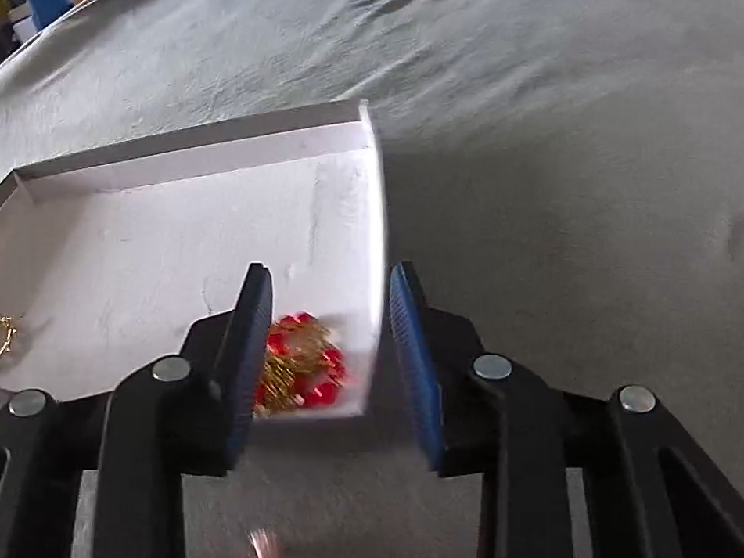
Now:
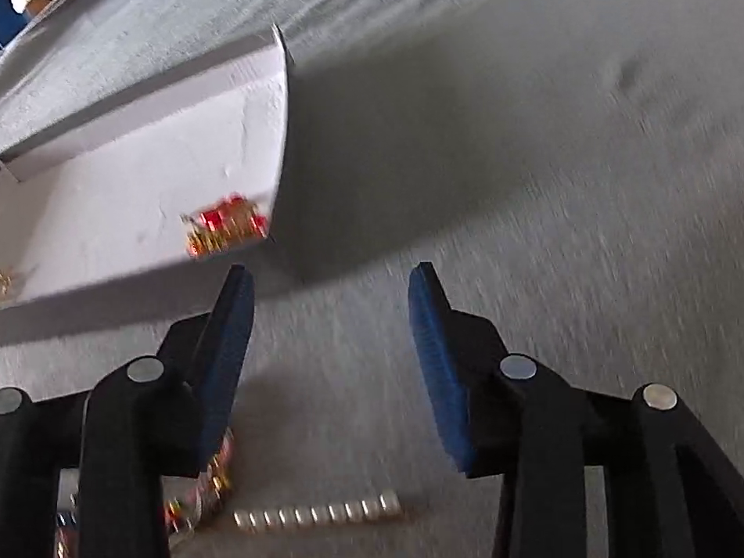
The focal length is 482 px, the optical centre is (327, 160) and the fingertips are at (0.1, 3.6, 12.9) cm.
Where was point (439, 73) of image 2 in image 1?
[539, 187]
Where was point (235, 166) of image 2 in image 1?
[300, 266]
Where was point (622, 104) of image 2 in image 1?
[731, 266]
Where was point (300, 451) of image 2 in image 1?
out of view
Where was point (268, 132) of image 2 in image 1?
[343, 230]
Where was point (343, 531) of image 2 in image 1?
out of view
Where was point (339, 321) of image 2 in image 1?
[418, 493]
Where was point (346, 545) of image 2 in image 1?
out of view
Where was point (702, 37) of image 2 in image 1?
out of view
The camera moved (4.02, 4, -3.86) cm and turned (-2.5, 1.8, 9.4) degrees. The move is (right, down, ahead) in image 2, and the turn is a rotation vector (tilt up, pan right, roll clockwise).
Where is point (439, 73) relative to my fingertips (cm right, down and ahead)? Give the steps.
In image 1: (539, 187)
Lens distortion: too large to triangulate
Estimated depth ≈ 28.1 cm
Right of the camera ≈ 6.7 cm
Down from the camera ≈ -5.2 cm
From the fingertips = (right, down, depth) - fingertips = (6.7, -5.2, 28.1) - (0.1, 3.6, 12.9) = (6.6, -8.8, 15.2) cm
Between the fingers? no
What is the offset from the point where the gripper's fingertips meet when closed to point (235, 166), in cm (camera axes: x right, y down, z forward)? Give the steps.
In image 1: (300, 266)
Lens distortion: small
Corrected for the turn = (300, 266) rotated by (2.5, -1.8, -9.4) degrees = (301, 249)
Disparity in y = 249 - 166 = 83 px
Pixels from centre = 249 - 160 = 89 px
Depth = (focal length * move down - pixels from centre * move ahead) / disparity = (482 * 4 - 89 * (-3.86)) / 83 = (1928 - (-343.54)) / 83 = 2271.54 / 83 = 27.4 cm
Right of the camera = (x - centre x) * depth / focal length = (235 - 327) * 27.4 / 482 = -5.2 cm
Down from the camera = (y - centre y) * depth / focal length = (166 - 160) * 27.4 / 482 = 0.3 cm
From the fingertips = (right, down, depth) - fingertips = (-5.2, 0.3, 27.4) - (0.1, 3.6, 12.9) = (-5.3, -3.3, 14.5) cm
Between the fingers? no
